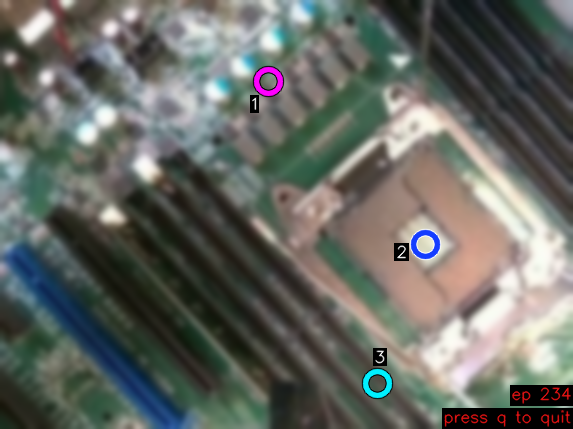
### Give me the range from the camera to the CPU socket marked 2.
about 8.3 inches

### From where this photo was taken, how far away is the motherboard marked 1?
about 8.3 inches

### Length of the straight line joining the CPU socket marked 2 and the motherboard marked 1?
about 3.3 inches

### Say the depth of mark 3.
about 8.1 inches

